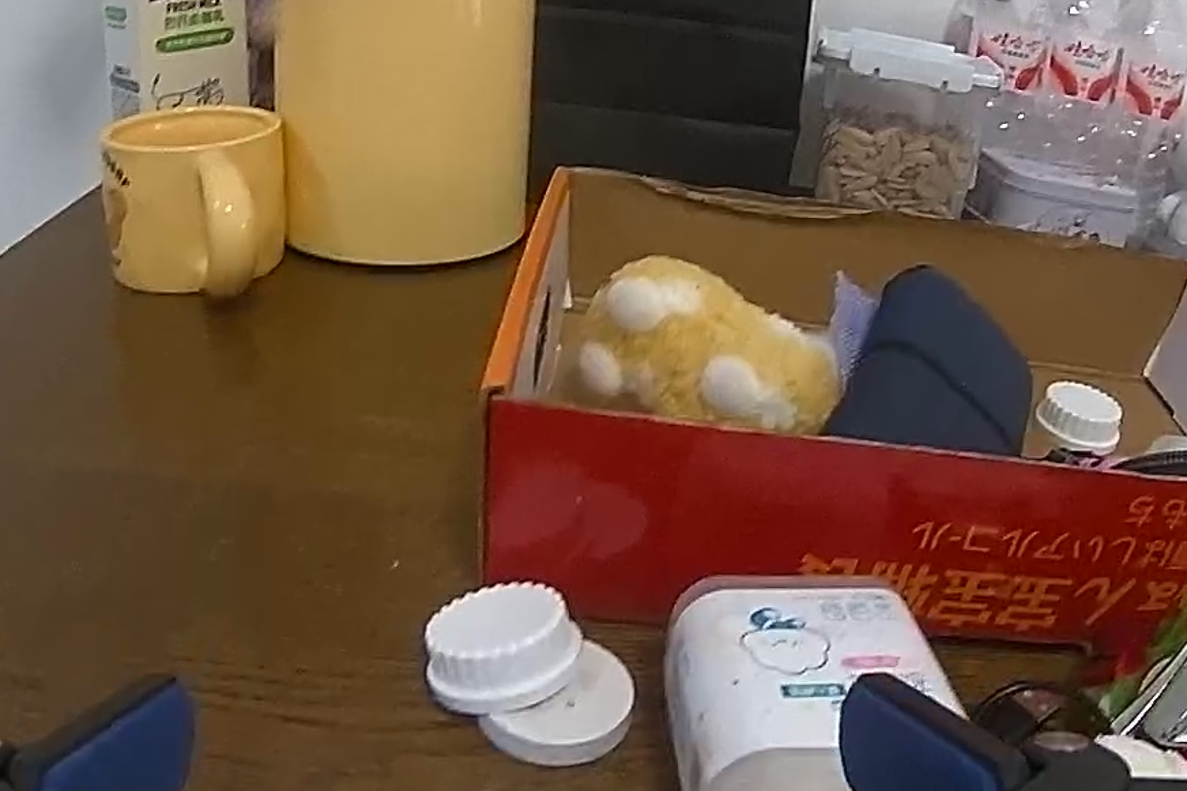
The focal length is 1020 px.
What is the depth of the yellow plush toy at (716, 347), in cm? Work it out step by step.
Physical span ≈ 9.2 cm
Endpoints: (584, 318), (837, 375)
Apparent span = sqrt((837 - 584)^2 + (375 - 318)^2) = 259 px
Depth = focal length * physical span / apparent span = 1020 * 9.2 / 259 = 36.2 cm
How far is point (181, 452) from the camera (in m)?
0.361
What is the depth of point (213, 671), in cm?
26.6
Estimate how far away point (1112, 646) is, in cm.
27.4
